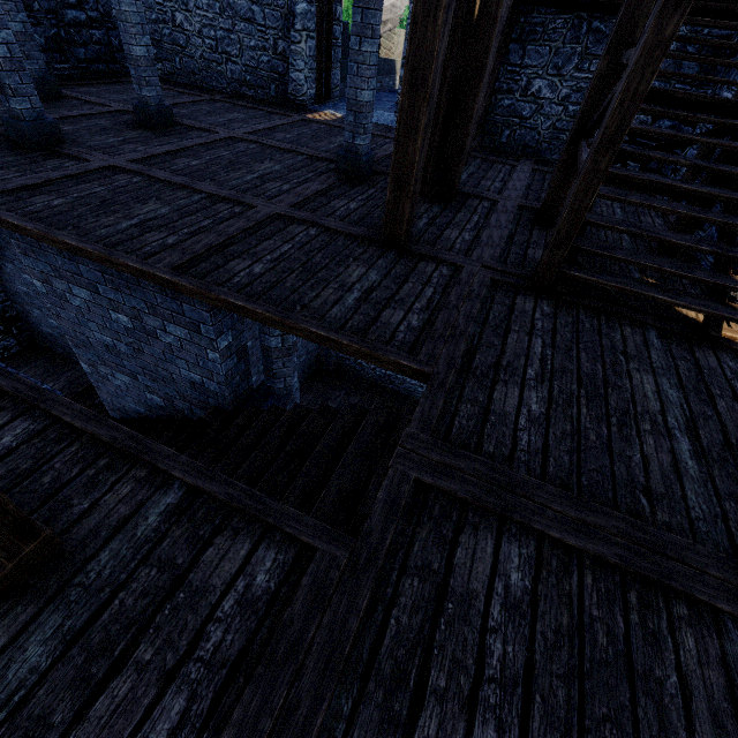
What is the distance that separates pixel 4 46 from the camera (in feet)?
17.2

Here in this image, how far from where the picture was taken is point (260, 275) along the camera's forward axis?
13.0 feet

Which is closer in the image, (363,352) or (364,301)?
(363,352)

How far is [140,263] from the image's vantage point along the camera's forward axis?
379 centimetres

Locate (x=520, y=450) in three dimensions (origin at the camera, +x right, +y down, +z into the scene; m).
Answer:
(1.07, 0.58, 2.62)

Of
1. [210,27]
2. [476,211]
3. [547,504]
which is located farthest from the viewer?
[210,27]

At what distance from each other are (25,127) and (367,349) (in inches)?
270

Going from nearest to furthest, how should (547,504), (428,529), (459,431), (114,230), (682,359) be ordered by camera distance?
(428,529) → (547,504) → (459,431) → (682,359) → (114,230)

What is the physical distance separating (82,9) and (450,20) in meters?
12.9

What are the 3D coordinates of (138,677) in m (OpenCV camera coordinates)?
(-0.96, 1.28, 1.54)

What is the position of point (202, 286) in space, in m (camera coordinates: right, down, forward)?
(-1.63, -0.81, 3.61)

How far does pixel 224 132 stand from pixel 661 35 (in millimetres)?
7888

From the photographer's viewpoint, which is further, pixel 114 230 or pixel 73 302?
pixel 73 302

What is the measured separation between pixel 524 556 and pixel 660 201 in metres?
4.59

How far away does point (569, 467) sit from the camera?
2.55 m

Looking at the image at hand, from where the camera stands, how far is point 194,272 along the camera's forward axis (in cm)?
384

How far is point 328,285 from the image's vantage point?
3.95m

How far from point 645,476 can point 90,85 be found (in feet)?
48.9

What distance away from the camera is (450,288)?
13.7 feet

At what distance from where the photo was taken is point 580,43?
317 inches

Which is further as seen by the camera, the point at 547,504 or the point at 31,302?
the point at 31,302

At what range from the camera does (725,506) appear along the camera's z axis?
246 centimetres

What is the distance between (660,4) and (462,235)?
9.27 feet
